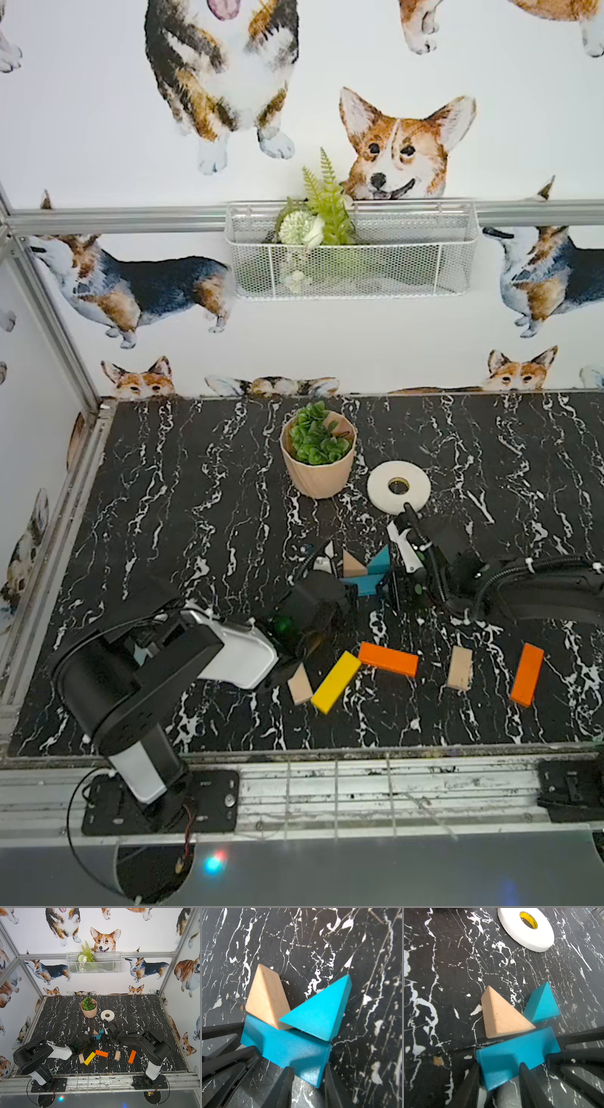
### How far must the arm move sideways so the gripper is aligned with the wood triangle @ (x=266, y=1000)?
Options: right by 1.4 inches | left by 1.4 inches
left by 1.4 inches

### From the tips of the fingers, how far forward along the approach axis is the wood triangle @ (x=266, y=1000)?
0.9 inches.

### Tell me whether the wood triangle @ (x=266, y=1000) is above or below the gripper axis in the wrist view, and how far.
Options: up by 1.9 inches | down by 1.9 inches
up by 1.9 inches

